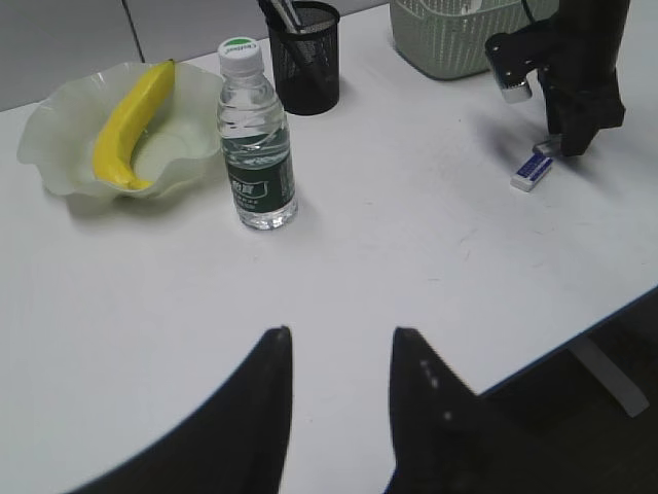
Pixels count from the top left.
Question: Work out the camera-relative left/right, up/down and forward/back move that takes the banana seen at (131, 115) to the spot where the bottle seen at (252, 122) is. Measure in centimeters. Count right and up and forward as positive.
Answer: [15.0, -3.7, -14.3]

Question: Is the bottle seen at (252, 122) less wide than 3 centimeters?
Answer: no

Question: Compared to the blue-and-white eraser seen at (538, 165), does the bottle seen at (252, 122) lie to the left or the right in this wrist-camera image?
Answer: left

